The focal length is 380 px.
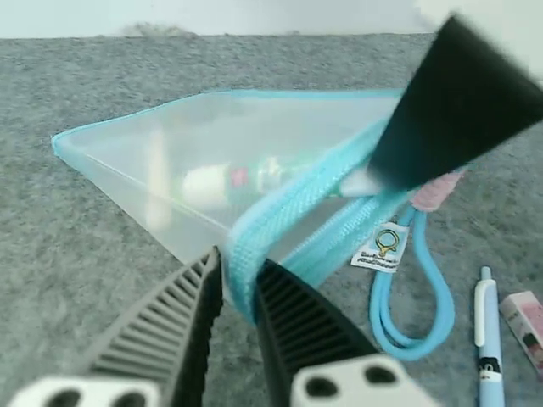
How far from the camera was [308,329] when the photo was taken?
0.093 metres

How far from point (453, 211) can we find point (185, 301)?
8.60 inches

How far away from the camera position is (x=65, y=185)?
243mm

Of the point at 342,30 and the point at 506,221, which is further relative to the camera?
the point at 342,30

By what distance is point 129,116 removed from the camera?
11.34 inches

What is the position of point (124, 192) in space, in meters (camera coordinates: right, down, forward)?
(-0.090, -0.007, 0.237)

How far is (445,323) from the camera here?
0.209 metres

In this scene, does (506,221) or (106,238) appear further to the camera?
(506,221)

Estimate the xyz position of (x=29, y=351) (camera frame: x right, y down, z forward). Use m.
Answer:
(-0.113, 0.069, 0.179)

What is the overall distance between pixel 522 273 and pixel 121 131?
0.277 meters

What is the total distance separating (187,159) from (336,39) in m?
0.255

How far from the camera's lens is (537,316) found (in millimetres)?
211

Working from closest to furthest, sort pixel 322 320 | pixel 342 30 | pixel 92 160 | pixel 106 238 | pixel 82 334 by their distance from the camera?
pixel 322 320 < pixel 82 334 < pixel 106 238 < pixel 92 160 < pixel 342 30

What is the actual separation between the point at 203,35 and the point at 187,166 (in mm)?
203

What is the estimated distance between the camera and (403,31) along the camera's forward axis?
44.3 centimetres

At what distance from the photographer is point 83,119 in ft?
0.934

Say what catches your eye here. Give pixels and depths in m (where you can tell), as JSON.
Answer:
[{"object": "green-and-white glue stick", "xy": [233, 180]}, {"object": "small pink eraser", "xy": [523, 315], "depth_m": 0.214}, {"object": "translucent plastic pouch", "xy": [213, 144], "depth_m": 0.262}, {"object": "pale blue pen", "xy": [485, 340], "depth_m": 0.204}]

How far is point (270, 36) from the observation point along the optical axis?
1.321ft
